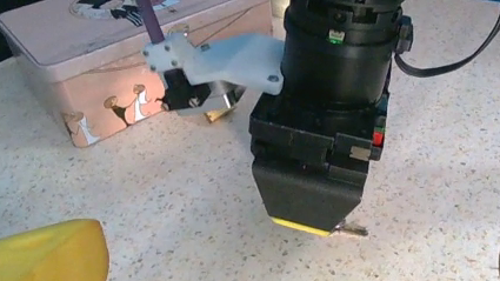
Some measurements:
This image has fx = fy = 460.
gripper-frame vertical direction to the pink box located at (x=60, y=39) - Down
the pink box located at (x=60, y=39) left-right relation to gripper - Left
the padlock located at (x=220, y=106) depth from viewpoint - 10in
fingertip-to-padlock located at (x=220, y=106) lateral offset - Left 2in
